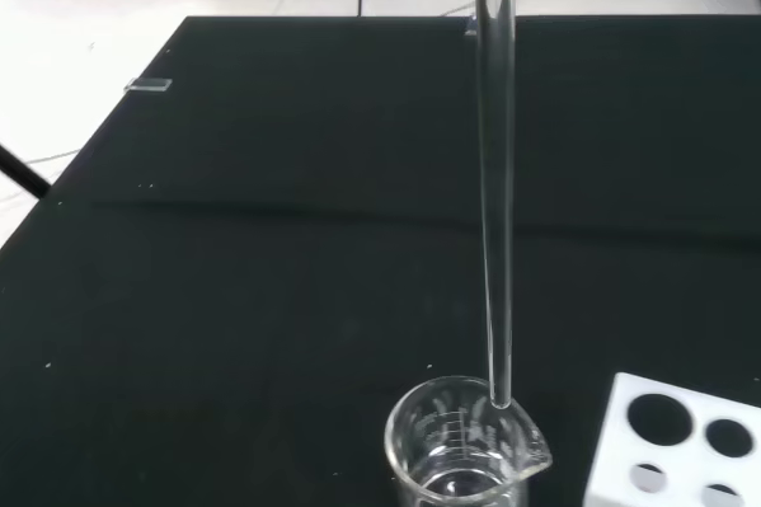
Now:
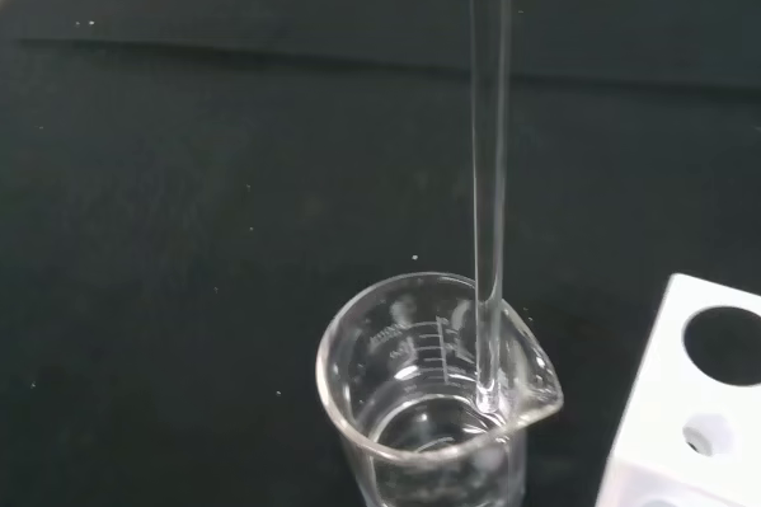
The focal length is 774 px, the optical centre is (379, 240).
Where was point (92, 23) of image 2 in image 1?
[151, 186]
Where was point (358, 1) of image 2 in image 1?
[368, 166]
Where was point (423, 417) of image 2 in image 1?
[451, 484]
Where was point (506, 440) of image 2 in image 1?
[514, 489]
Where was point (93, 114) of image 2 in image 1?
[164, 261]
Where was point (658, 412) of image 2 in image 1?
[614, 464]
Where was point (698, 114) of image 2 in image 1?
[633, 253]
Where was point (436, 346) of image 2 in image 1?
[458, 429]
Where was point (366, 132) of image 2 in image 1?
[383, 270]
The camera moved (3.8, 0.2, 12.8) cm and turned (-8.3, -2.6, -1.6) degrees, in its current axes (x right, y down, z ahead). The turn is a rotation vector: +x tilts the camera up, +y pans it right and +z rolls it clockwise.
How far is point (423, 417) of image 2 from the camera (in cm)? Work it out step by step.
Match in image 1: (451, 484)
Lens distortion: small
Corrected for the turn = (451, 484) rotated by (8.3, 2.6, 1.6) degrees = (478, 369)
Parallax in x = 478 - 423 = 55 px
Pixels from centre = 478 - 379 = 99 px
Depth = (focal length * move right - pixels from centre * move ahead) / parallax = (774 * 3.8 - 99 * 12.8) / 55 = (2941.2 - 1267.2) / 55 = 1674 / 55 = 30.4 cm
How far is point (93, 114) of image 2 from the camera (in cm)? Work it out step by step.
Match in image 1: (164, 261)
Lens distortion: small
Corrected for the turn = (164, 261) rotated by (8.3, 2.6, 1.6) degrees = (201, 143)
Parallax in x = 201 - 93 = 108 px
Pixels from centre = 201 - 379 = -178 px
Depth = (focal length * move right - pixels from centre * move ahead) / parallax = (774 * 3.8 - (-178) * 12.8) / 108 = (2941.2 - (-2278.4)) / 108 = 5219.6 / 108 = 48.3 cm
